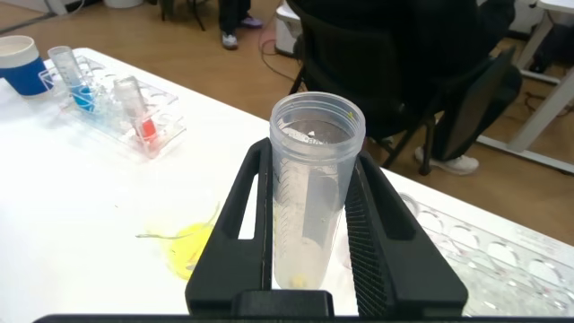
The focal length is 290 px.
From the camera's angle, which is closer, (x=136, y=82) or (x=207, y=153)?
(x=136, y=82)

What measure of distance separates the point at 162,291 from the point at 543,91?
99.20 inches

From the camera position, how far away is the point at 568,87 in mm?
1188

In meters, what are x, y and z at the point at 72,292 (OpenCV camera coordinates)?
(-0.237, 0.142, 0.321)

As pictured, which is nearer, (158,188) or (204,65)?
(158,188)

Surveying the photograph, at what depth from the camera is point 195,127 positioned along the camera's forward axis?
1.672ft

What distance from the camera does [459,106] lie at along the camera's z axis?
2.708 ft

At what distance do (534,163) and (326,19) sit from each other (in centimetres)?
141.6

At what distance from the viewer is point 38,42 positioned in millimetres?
2183

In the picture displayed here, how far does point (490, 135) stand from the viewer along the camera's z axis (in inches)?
63.40

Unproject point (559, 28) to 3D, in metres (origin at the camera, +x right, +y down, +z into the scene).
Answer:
(1.887, -0.940, 1.988)

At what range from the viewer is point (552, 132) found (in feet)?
5.380

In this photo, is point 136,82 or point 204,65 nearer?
point 136,82

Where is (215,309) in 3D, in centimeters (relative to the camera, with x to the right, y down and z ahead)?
(-2.1, 4.4, 8.9)

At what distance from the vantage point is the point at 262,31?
2.393m

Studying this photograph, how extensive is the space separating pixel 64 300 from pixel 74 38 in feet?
8.691

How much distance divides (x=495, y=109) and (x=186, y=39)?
210.2 cm

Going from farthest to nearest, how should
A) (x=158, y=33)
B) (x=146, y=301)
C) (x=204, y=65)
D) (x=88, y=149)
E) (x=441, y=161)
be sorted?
(x=158, y=33) > (x=204, y=65) > (x=441, y=161) > (x=88, y=149) > (x=146, y=301)

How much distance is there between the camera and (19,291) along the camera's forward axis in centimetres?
32.0

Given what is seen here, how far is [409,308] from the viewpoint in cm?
8.7

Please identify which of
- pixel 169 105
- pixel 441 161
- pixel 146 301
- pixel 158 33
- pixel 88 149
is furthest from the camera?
pixel 158 33

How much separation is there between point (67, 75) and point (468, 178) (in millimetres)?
1545

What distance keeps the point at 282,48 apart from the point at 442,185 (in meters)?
1.411
